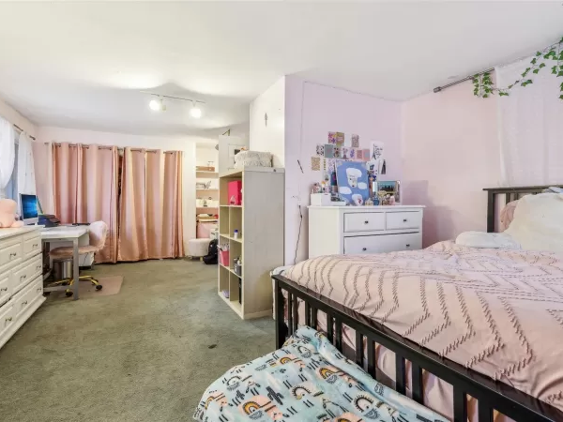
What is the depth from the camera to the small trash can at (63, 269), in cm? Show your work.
Edges: (62, 259), (62, 279)
Physical span parallel to the image plane ≈ 27.8 cm
Apparent span = 279 - 259 = 20 px
Focal length ≈ 270 px
Depth = focal length * physical span / apparent span = 270 * 27.8 / 20 = 375.3 cm
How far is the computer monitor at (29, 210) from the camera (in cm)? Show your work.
Edges: (30, 194), (30, 223)
Physical span parallel to the image plane ≈ 36.2 cm
Apparent span = 223 - 194 = 29 px
Depth = focal length * physical span / apparent span = 270 * 36.2 / 29 = 337.0 cm
